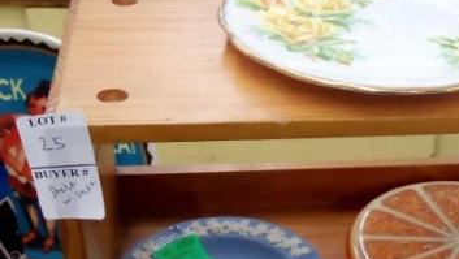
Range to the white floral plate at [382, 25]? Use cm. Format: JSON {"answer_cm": 68.2}
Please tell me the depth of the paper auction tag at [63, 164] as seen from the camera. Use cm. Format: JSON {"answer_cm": 60.0}
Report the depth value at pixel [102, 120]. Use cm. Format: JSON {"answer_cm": 59.1}
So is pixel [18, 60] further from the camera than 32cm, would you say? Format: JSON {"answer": true}
